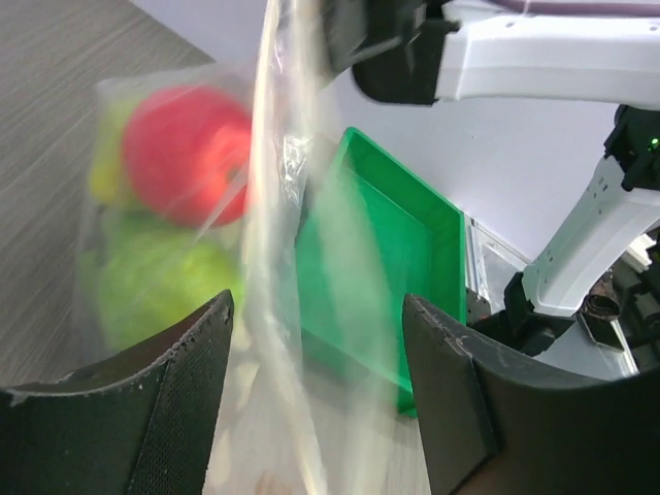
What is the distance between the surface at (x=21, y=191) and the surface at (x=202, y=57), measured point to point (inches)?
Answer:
approx. 14.0 in
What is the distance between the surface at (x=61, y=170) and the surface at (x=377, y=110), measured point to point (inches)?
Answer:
approx. 19.1 in
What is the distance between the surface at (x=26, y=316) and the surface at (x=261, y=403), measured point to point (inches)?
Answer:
approx. 8.0 in
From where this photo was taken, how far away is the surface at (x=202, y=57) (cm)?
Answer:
approx. 60.1 cm
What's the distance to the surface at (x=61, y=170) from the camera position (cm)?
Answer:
approx. 37.9 cm
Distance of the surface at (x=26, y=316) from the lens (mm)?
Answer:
approx. 302 mm
